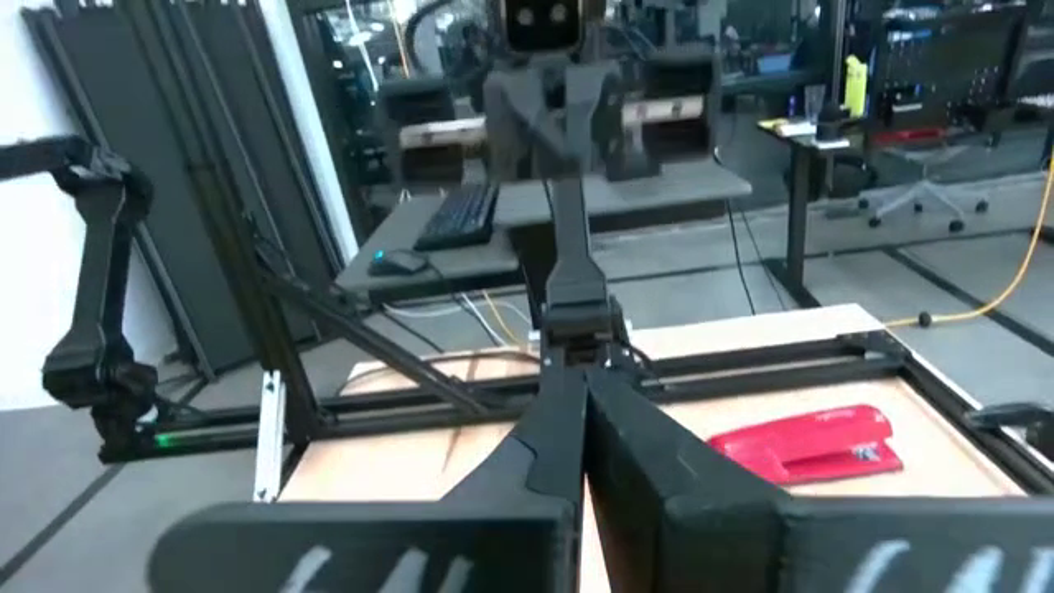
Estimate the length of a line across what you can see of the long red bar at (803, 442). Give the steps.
Physical span ≈ 6.1 cm
Endpoints: (800, 415), (809, 481)
Apparent span = √((809 - 800)² + (481 - 415)²) = 67 px
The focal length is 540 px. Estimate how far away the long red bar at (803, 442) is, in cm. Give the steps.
Depth = focal length · physical span / apparent span = 540 · 6.1 / 67 = 49.2 cm
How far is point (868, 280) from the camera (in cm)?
258.7
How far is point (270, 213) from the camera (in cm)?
296.7
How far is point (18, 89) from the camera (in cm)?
226.2
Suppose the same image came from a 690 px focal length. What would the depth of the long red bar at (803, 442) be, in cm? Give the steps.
Depth = focal length · physical span / apparent span = 690 · 6.1 / 67 = 62.8 cm
